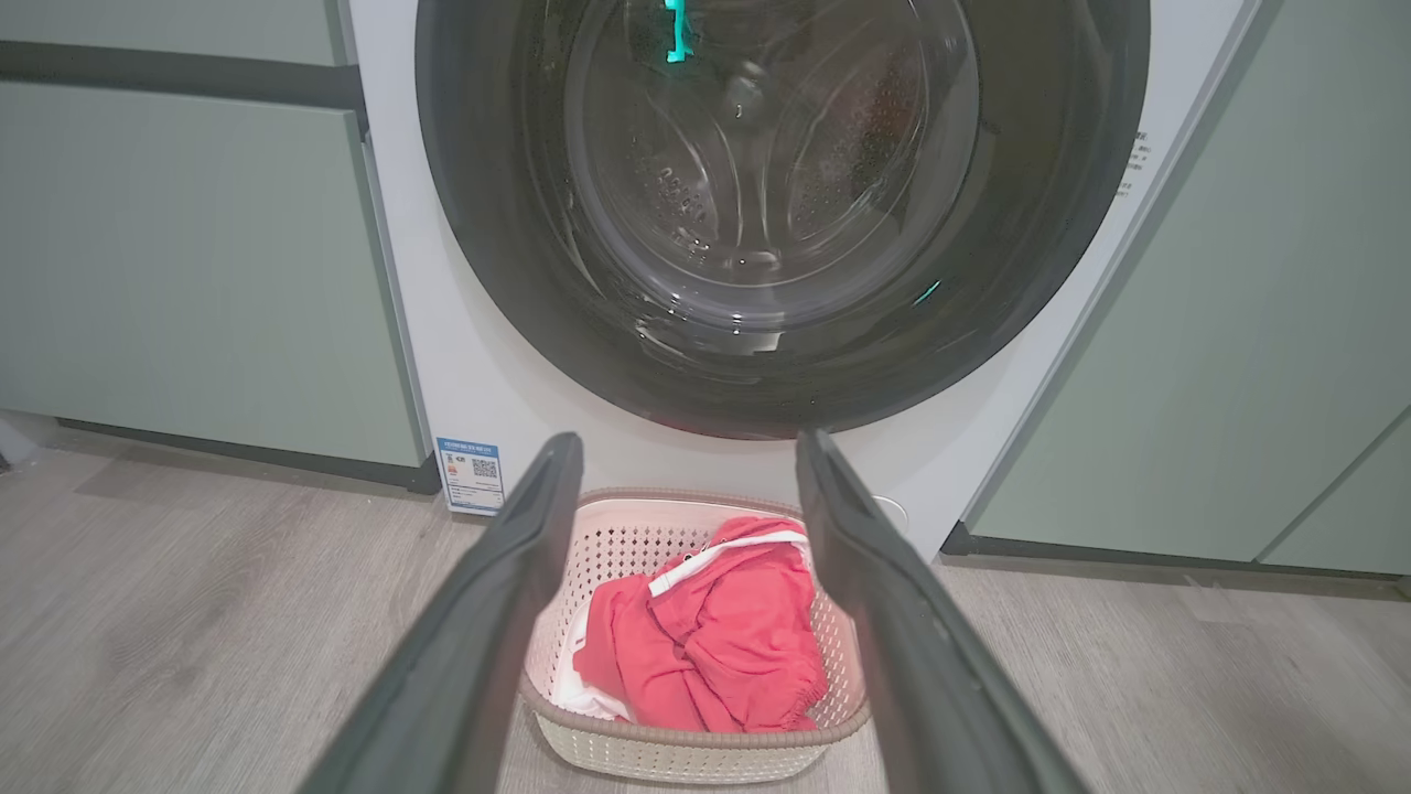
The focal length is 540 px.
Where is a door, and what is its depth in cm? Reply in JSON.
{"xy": [773, 167], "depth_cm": 44.4}
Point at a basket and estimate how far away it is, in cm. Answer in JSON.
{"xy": [682, 618], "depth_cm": 52.3}
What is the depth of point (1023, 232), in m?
0.40
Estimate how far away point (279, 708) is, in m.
0.49
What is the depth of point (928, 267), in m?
0.43
